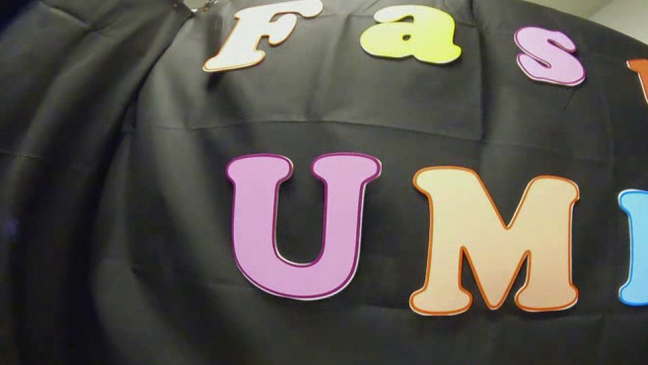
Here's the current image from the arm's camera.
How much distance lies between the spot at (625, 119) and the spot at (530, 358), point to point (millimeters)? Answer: 656 millimeters
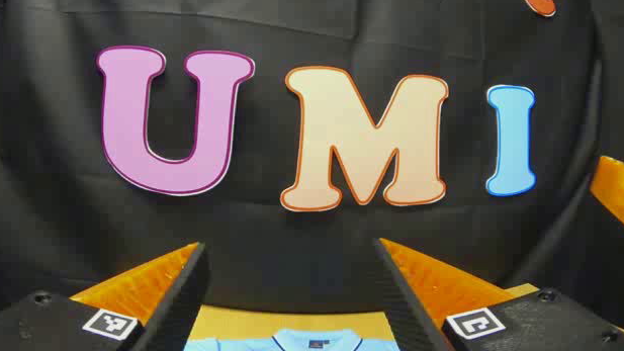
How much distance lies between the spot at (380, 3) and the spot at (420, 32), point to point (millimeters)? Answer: 111 millimeters
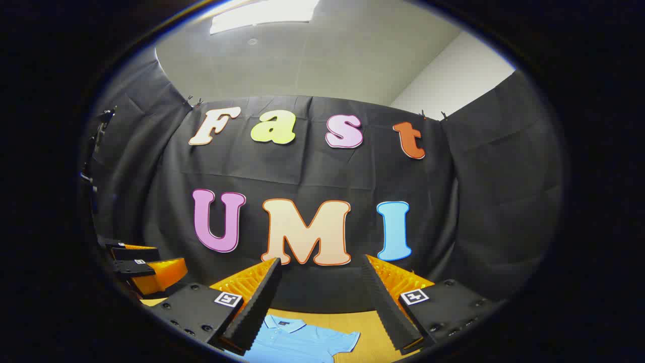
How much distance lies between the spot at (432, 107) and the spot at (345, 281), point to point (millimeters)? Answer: 2348 millimeters
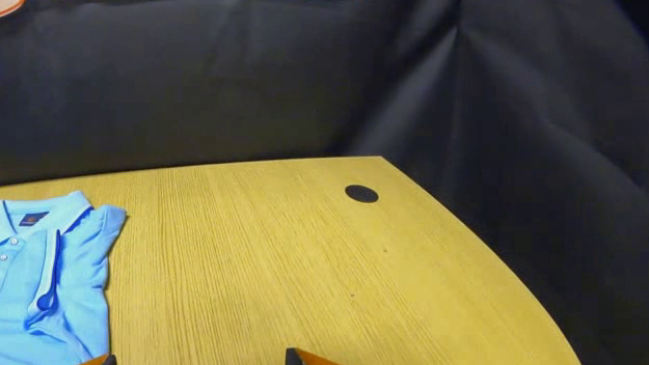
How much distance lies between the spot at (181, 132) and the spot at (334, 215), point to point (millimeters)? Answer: 279 millimeters
